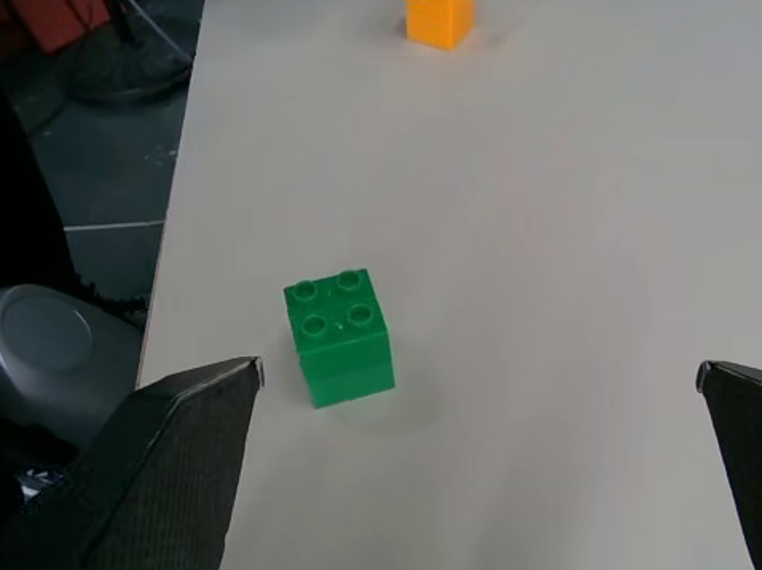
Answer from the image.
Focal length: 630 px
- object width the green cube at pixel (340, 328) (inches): 1.1
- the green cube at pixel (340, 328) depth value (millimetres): 195
